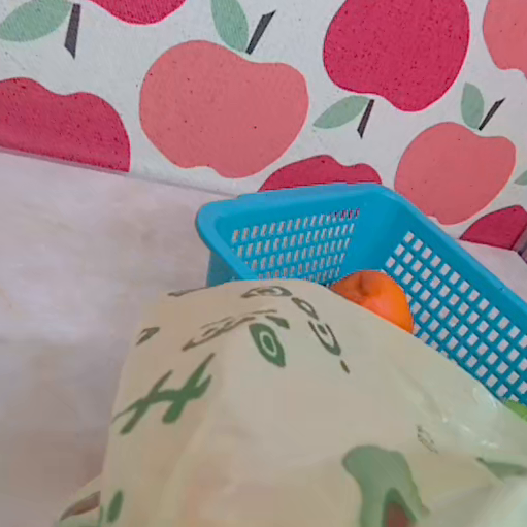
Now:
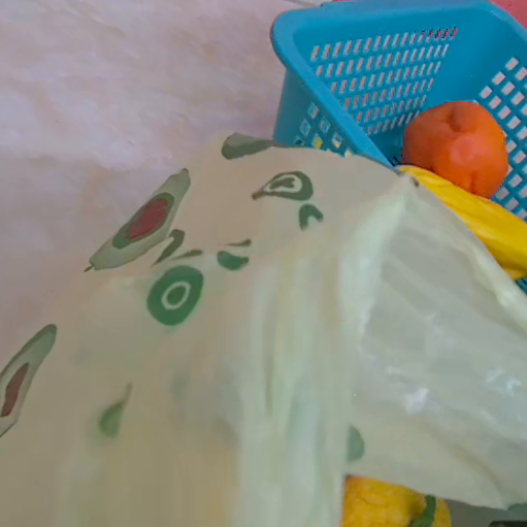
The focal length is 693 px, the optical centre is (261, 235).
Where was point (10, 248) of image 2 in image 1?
out of view
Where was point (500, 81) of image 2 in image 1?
[401, 252]
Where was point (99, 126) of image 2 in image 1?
[48, 308]
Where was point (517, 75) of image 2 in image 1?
[414, 247]
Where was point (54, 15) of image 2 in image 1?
[8, 216]
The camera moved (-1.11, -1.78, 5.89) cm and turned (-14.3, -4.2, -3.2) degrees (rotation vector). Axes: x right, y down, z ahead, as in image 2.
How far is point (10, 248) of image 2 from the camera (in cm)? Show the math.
In image 1: out of view, so can't triangulate
Estimated depth ≈ 34.7 cm
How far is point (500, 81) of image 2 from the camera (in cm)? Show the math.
In image 1: (401, 252)
Lens distortion: small, but non-square pixels can throw off triangulation
Estimated depth ≈ 52.0 cm
